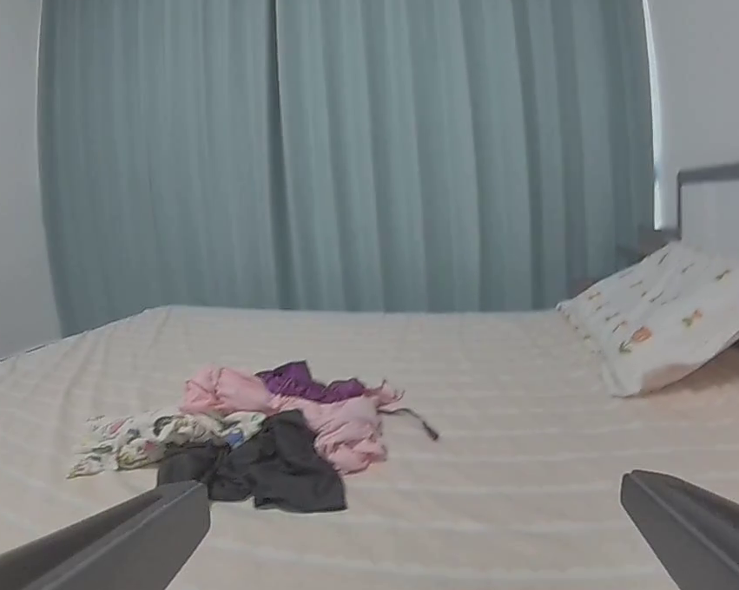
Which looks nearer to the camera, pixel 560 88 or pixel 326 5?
pixel 560 88

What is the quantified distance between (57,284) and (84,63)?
133.9 centimetres

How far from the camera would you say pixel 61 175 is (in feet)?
7.763

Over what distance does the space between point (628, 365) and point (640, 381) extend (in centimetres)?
5.4

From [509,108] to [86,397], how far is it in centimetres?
169.3

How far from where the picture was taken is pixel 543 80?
158.1cm

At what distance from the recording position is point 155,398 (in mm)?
922

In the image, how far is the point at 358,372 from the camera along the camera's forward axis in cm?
104.7

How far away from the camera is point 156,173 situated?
216.0cm

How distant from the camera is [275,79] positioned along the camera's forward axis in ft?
6.240

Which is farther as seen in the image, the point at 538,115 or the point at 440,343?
the point at 538,115

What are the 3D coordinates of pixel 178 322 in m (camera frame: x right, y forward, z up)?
(-0.707, 1.611, -0.107)

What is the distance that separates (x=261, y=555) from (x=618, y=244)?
1699 millimetres

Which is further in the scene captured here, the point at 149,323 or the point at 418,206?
the point at 418,206

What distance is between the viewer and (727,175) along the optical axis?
890 millimetres

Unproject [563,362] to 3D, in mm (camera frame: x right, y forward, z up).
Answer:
(440, 973, -159)

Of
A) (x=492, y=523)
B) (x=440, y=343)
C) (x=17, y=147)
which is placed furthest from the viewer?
(x=17, y=147)

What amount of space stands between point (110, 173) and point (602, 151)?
2450 millimetres

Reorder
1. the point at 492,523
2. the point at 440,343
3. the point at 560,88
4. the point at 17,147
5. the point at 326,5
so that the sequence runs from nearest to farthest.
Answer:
1. the point at 492,523
2. the point at 440,343
3. the point at 560,88
4. the point at 326,5
5. the point at 17,147

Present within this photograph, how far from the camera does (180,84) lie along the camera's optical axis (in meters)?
2.023

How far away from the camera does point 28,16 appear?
83.55 inches

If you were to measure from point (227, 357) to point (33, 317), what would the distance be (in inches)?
82.31

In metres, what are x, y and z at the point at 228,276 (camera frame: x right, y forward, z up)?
(-0.678, 2.131, 0.084)
